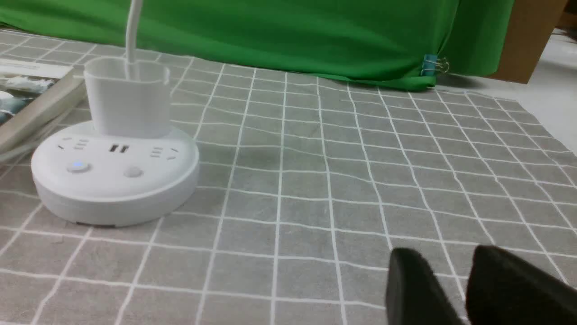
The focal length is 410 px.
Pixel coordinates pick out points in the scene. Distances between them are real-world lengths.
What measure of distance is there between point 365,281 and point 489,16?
51.1 centimetres

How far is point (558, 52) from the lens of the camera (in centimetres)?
104.8

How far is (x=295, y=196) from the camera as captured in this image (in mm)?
396

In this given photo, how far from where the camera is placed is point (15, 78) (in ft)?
1.40

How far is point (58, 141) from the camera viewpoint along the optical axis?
0.36 m

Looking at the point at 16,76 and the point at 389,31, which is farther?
the point at 389,31

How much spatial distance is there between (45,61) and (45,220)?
0.34 metres

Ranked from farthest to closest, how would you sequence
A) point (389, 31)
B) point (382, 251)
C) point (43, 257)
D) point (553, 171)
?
1. point (389, 31)
2. point (553, 171)
3. point (382, 251)
4. point (43, 257)

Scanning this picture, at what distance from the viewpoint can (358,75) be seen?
2.170 ft

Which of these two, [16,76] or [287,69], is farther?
[287,69]

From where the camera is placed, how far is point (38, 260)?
29.2 centimetres

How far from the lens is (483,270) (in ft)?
0.32

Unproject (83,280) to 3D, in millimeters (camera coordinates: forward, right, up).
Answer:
(284, -148, -76)

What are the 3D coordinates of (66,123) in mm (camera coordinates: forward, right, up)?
(440, -247, 49)

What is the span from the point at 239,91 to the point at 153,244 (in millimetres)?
310

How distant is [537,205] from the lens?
17.54 inches

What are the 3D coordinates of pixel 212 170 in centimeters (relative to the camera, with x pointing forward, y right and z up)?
(41.1, -8.5, 0.0)

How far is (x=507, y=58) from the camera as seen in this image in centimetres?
76.0

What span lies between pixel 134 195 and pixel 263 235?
108 millimetres

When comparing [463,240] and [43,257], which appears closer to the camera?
[43,257]

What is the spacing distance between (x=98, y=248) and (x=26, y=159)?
141 millimetres

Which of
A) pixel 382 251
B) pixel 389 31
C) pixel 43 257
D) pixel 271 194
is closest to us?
pixel 43 257

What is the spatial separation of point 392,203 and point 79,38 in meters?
0.56
